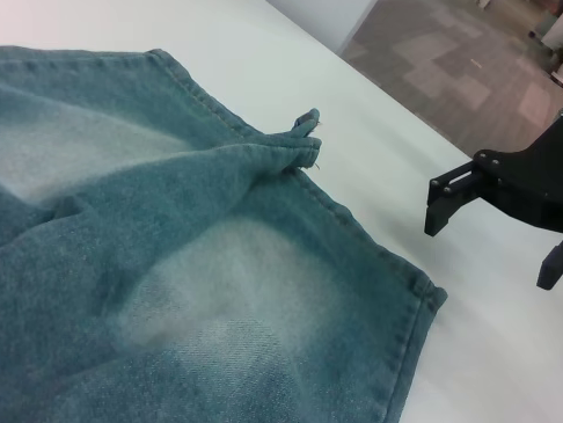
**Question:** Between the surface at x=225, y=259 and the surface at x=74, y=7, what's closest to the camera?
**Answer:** The surface at x=225, y=259.

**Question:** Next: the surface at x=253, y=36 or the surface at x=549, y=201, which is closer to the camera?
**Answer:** The surface at x=549, y=201.

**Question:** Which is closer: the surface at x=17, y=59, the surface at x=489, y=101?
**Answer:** The surface at x=17, y=59.

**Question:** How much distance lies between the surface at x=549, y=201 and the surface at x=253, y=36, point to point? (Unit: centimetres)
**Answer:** About 38.2 centimeters.

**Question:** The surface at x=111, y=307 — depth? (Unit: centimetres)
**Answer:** About 29.2 centimeters.

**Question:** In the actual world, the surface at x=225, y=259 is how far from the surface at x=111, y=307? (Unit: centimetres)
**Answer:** About 9.1 centimeters.

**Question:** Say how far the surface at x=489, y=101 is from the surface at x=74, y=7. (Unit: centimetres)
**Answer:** About 375.8 centimeters.

